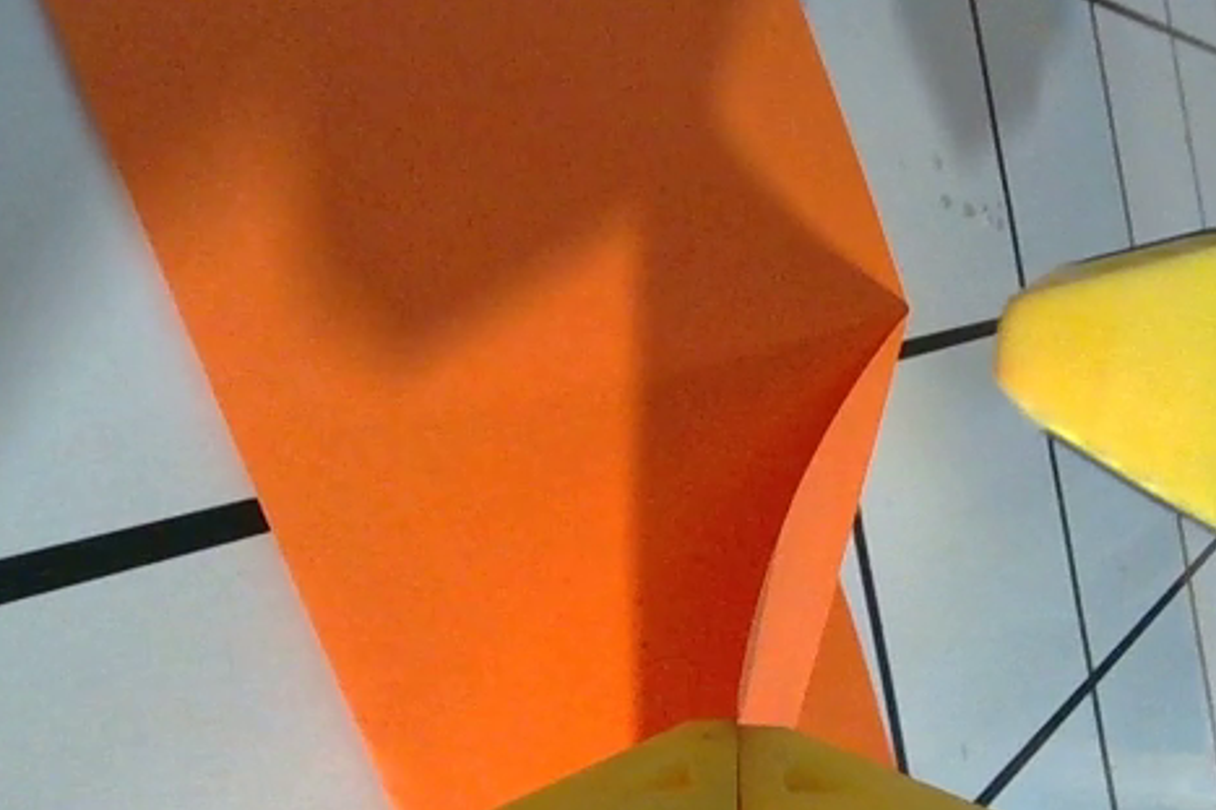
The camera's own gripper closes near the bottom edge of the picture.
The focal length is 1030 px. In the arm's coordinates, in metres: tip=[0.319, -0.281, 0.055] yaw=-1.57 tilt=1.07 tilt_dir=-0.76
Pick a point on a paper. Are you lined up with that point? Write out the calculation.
Paper: pixel (459, 217)
Spot straight below the gripper: (431, 747)
Error right in the picture ~ -0.005 m (measured in the arm's xy plane; from this camera angle, the point appears right of the landing spot)
Error up in the picture ~ 0.063 m
Picture right, in the arm's axes = (cos(yaw), sin(yaw)) = (cos(-1.57), sin(-1.57)) = (0.001, -1.000)
Picture up, in the arm's axes = (-sin(yaw), cos(yaw)) = (1.000, 0.001)
Move = error right * picture right + error up * picture up = -0.005 * (0.001, -1.000) + 0.063 * (1.000, 0.001) = (0.063, 0.005) m
Target = tip + move = (0.319, -0.281) + (0.063, 0.005) = (0.382, -0.276) m
Length of the move = sqrt(0.063**2 + 0.005**2) = 0.063 m
Lined up (within 0.02 m)? 0.063 >= 0.02, so no
